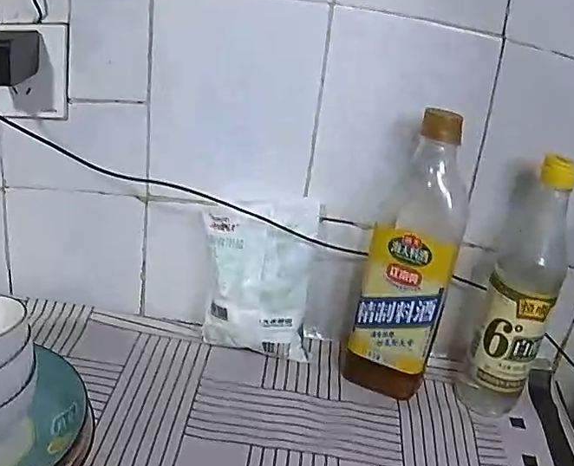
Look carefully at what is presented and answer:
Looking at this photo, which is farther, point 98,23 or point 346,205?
point 346,205

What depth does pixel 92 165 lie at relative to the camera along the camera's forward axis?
0.611 m

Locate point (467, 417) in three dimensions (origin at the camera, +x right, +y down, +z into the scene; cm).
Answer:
(17.7, 17.1, 58.4)

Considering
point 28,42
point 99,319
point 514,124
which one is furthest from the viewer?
point 99,319

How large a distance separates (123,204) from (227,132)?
13.0cm

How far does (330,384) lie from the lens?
1.979 ft

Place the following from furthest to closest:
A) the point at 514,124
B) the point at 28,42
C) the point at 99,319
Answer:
1. the point at 99,319
2. the point at 514,124
3. the point at 28,42

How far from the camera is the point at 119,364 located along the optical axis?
0.582m

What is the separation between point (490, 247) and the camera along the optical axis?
62.5cm

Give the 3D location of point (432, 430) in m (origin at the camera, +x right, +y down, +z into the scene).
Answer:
(0.137, 0.177, 0.561)

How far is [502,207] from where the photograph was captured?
0.608 m

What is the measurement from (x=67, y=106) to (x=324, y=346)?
0.355 metres

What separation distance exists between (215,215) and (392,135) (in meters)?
0.181

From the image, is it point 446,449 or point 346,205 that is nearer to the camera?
point 446,449

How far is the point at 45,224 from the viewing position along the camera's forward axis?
640mm

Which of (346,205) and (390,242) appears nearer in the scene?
(390,242)

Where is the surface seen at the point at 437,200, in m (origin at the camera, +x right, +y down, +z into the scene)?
(0.127, -0.030, 0.536)

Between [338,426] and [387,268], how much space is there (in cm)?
14.5

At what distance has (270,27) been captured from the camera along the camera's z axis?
55.2cm

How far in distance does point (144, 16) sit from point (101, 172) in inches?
6.41

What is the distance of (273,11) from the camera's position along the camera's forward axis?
0.546 meters

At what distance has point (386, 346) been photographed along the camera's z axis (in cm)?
58.0

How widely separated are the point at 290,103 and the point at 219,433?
29.9cm
